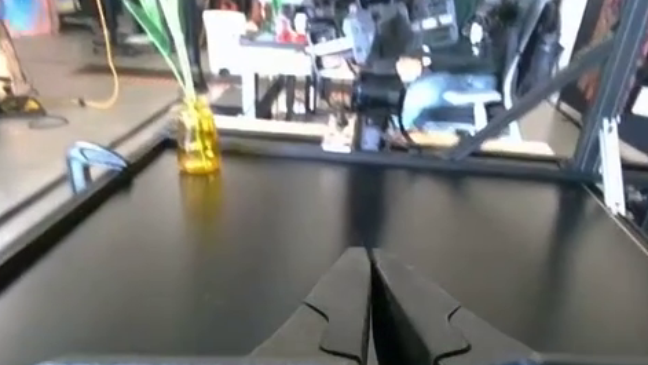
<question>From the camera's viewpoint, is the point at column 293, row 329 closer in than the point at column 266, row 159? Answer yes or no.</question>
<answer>Yes.</answer>
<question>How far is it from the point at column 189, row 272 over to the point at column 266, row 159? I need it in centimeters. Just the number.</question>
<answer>31.8</answer>
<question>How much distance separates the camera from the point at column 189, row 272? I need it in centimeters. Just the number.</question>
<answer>47.8</answer>
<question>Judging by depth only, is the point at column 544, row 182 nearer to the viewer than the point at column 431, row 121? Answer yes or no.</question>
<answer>Yes.</answer>
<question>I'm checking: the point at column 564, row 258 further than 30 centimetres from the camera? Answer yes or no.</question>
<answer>Yes.</answer>
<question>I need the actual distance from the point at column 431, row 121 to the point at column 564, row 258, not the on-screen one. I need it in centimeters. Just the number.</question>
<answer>171.9</answer>
